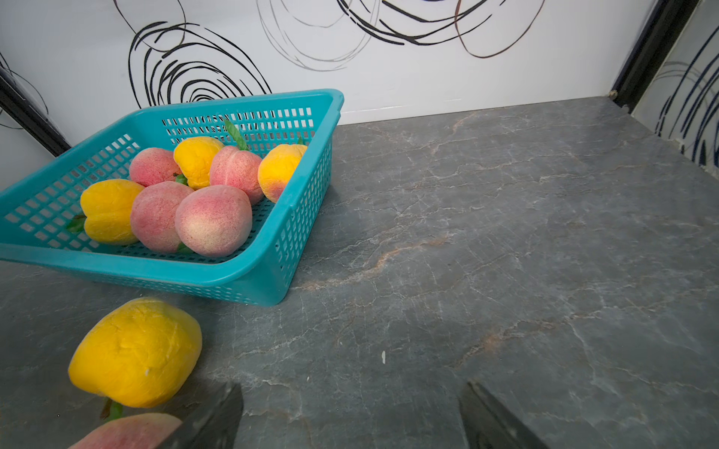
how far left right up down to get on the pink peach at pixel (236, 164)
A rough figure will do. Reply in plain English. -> To center the pink peach at pixel (236, 164) on the tool axis, the gripper moves 15cm left and 1cm up.
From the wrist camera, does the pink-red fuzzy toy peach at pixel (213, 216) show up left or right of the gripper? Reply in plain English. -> The lateral correction needed for the pink-red fuzzy toy peach at pixel (213, 216) is to the left.
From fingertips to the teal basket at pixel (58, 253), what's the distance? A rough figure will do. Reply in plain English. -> Distance from the claw tips to the teal basket at pixel (58, 253) is estimated at 24cm.
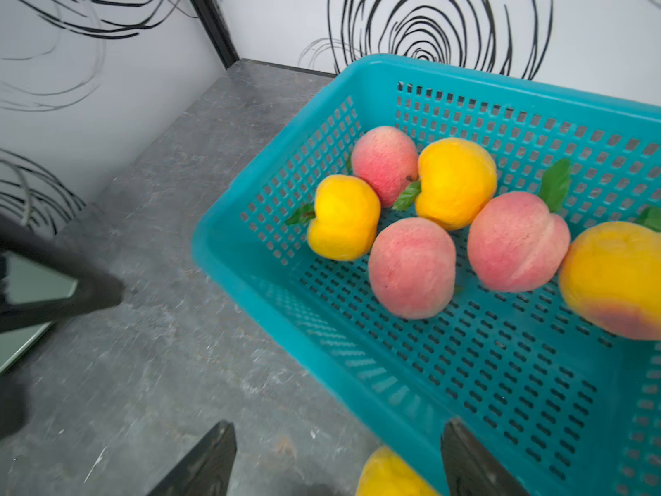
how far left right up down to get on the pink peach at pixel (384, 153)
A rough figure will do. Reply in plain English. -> To center the pink peach at pixel (384, 153) on the tool axis, the gripper moves 4cm right and 4cm up.
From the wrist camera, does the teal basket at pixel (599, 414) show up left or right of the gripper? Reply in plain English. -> The lateral correction needed for the teal basket at pixel (599, 414) is to the right.
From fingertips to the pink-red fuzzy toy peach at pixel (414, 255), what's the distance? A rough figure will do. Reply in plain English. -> Distance from the claw tips to the pink-red fuzzy toy peach at pixel (414, 255) is estimated at 14cm.
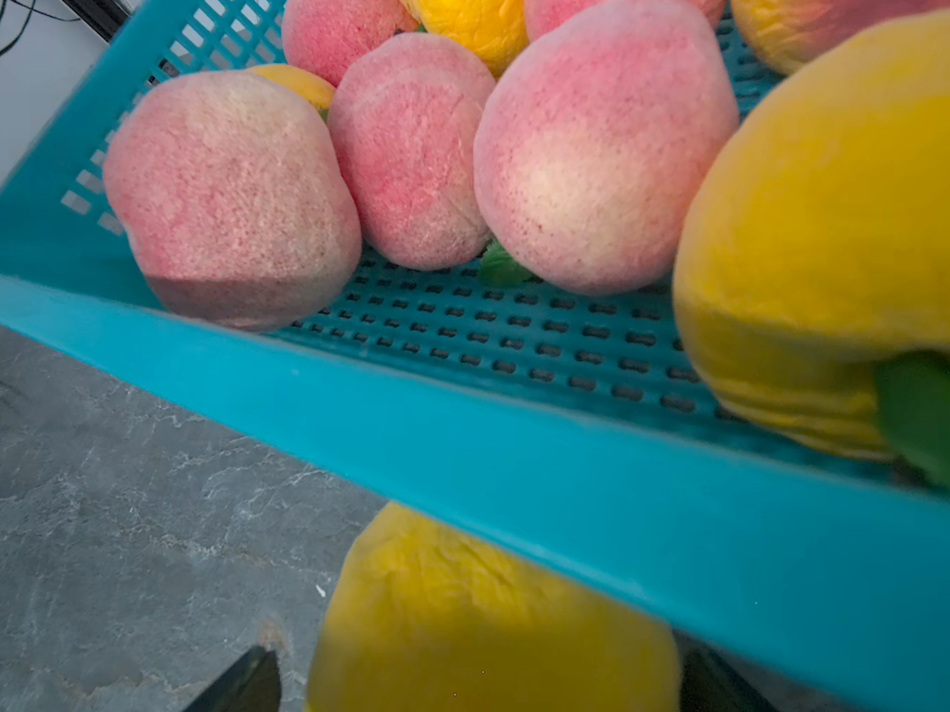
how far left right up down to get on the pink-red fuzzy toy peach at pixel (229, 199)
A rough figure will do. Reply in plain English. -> To center the pink-red fuzzy toy peach at pixel (229, 199) on the tool axis, the gripper moves 8cm left and 7cm up.
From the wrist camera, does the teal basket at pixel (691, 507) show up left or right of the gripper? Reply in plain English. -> The lateral correction needed for the teal basket at pixel (691, 507) is to the right.
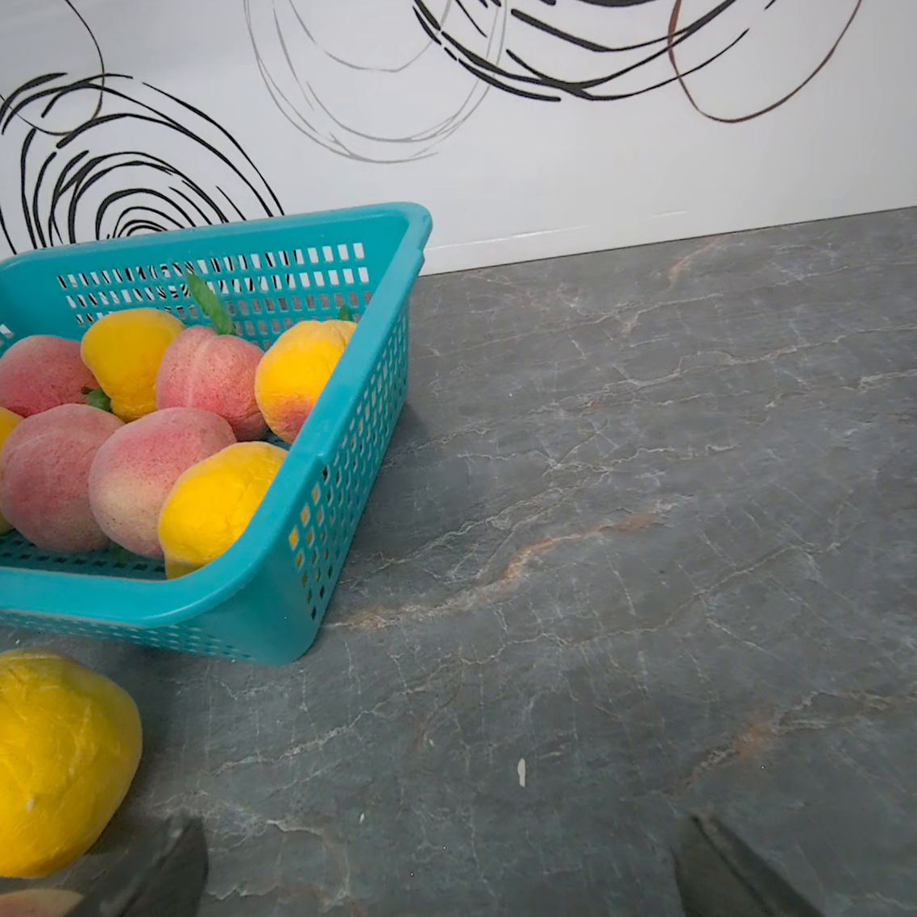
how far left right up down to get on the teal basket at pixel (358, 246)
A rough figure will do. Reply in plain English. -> To center the teal basket at pixel (358, 246) on the tool axis, the gripper moves 6cm left and 6cm up.
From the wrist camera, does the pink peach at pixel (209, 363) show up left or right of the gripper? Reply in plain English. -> The lateral correction needed for the pink peach at pixel (209, 363) is to the left.
